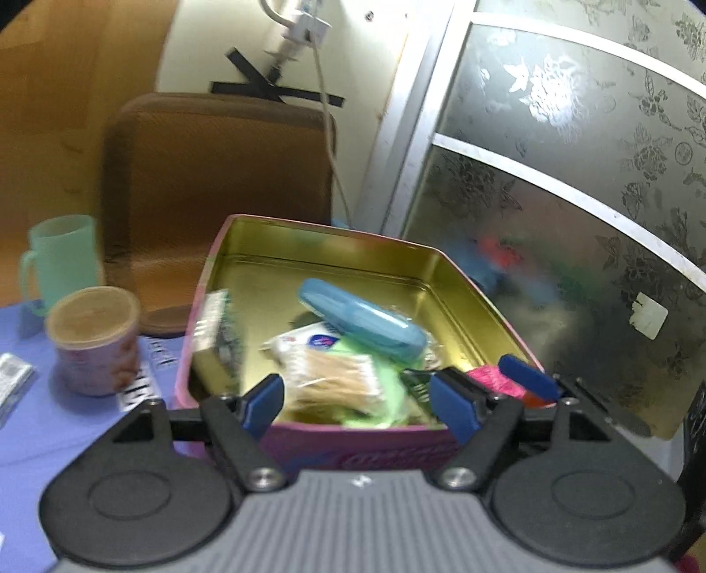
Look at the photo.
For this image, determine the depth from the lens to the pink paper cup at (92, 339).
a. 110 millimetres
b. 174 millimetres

b

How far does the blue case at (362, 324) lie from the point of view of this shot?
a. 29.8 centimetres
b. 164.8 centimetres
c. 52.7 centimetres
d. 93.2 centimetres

a

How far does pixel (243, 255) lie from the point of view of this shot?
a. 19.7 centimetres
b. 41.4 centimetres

b

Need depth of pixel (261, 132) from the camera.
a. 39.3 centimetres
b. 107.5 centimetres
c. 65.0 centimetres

a

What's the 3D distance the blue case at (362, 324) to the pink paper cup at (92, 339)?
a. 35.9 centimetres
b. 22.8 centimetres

b

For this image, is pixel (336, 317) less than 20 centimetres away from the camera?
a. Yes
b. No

b

